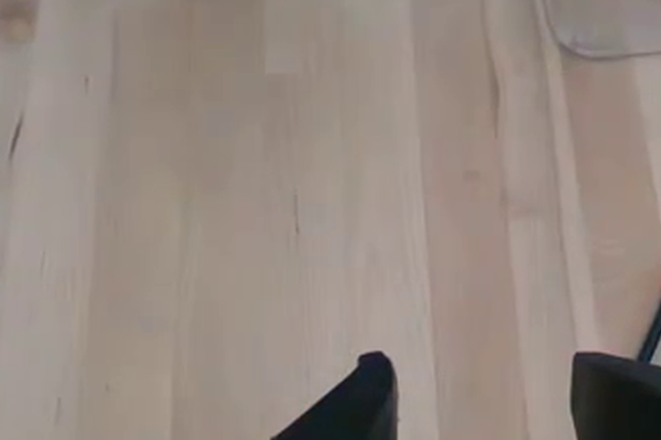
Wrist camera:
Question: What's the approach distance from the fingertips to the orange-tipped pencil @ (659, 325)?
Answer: I'd say 24.2 centimeters.

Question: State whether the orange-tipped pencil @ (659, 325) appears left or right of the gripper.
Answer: right

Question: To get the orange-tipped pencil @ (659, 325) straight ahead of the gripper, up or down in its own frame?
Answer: Shift down.

